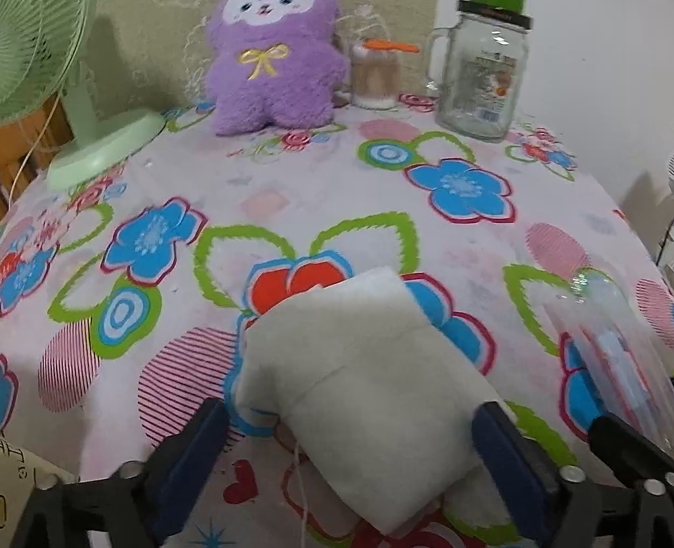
Which is the far one, the purple plush toy at column 272, row 57 or the cotton-swab cup at column 375, row 76? Tell me briefly. -> The cotton-swab cup lies farther out.
Now find how far the purple plush toy at column 272, row 57 is from the white folded cloth at column 372, row 387. Tell me briefly. -> My estimate is 28.5 centimeters.
What distance is the surface at column 218, row 465 from the camera at? Tell me briefly. -> About 10.5 centimeters from the camera.
Determine whether the white folded cloth at column 372, row 387 or the tabletop at column 291, row 187 is closer to the camera. Tell me briefly. -> The white folded cloth, it seems.
From where the camera sits, does the surface at column 210, row 291 lie nearer than the surface at column 617, row 198? Yes or no? -> Yes.
Distance of the surface at column 617, row 198 relative to the cotton-swab cup at column 375, row 76? Tell me briefly. -> It comes to 52.6 centimeters.
Which has the larger distance to the camera, the surface at column 407, row 160 or the surface at column 428, row 390? Tell me briefly. -> I think the surface at column 407, row 160.
